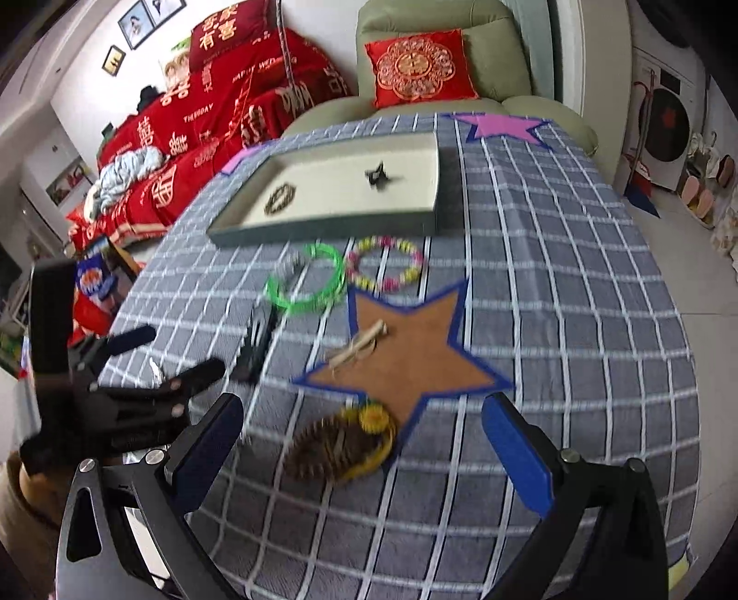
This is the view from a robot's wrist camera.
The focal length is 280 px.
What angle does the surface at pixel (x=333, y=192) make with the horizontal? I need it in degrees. 1°.
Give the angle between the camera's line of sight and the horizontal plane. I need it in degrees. 52°.
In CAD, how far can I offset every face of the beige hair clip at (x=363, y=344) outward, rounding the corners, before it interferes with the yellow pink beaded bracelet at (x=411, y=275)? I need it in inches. 1.5 in.
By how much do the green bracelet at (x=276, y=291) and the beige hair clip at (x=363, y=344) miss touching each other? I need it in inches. 1.8 in.
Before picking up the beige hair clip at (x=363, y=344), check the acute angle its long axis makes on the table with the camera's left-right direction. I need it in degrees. 34°.
